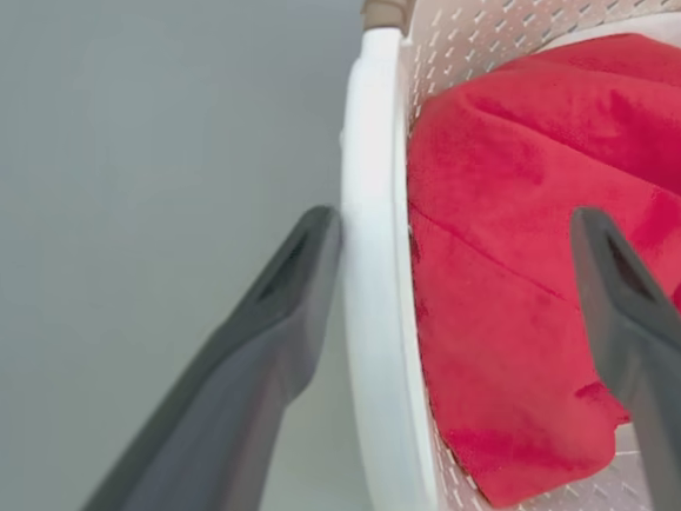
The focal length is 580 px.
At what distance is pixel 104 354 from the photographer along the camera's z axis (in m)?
0.278

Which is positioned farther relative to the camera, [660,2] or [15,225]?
[15,225]

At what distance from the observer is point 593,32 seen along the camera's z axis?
0.201 metres

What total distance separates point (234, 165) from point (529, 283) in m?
0.156

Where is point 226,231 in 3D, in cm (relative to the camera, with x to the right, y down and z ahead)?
(-5.1, -1.2, 27.4)

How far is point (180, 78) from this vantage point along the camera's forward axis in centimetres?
27.5

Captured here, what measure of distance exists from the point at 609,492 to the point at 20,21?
319 millimetres

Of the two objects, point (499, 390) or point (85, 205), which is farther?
point (85, 205)

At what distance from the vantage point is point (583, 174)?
174mm

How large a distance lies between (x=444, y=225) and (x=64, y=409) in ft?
0.637

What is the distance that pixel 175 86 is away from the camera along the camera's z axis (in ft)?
0.902

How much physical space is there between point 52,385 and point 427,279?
0.609ft

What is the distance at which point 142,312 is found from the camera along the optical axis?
0.909 feet

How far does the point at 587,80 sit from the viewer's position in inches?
6.86

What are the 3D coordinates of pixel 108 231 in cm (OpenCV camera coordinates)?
(-10.3, -1.2, 27.8)

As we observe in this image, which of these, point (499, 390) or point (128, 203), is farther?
point (128, 203)

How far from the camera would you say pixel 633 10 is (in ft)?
0.643

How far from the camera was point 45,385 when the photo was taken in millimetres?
278

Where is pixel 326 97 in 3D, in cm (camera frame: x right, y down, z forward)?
(-0.6, -7.4, 26.8)

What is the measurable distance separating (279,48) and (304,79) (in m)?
0.019
